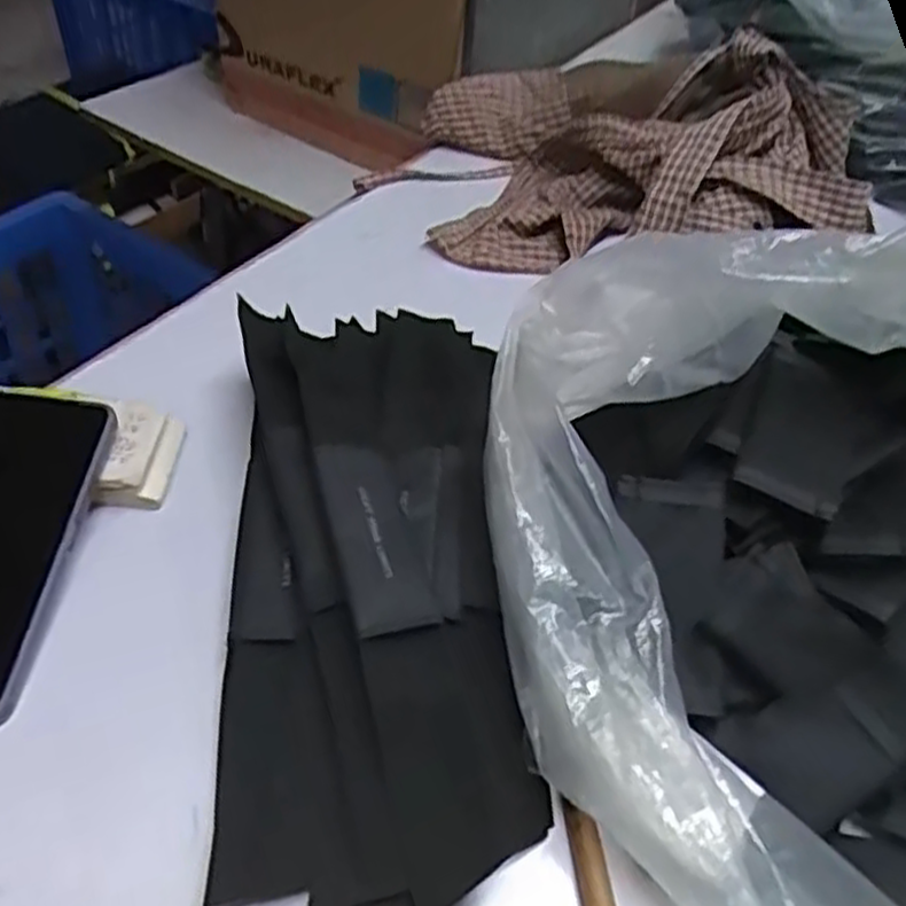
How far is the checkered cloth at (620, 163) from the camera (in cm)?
71.5
